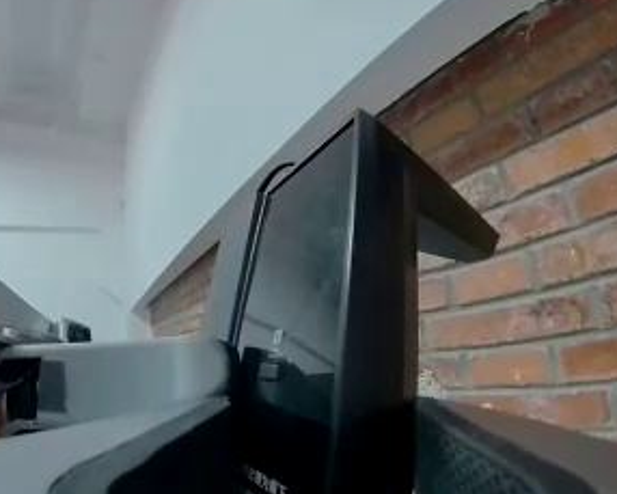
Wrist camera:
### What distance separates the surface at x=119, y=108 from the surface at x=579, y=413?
Approximately 3.42 m.

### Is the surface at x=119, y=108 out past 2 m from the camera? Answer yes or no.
Yes.

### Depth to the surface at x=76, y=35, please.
Approximately 1.79 m.

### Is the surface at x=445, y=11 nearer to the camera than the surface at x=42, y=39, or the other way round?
The surface at x=445, y=11.

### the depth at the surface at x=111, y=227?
Approximately 2.61 m.

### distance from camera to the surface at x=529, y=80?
Approximately 0.34 m.

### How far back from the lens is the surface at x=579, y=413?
Approximately 0.29 m.

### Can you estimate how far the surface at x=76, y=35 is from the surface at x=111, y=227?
Approximately 1.56 m.

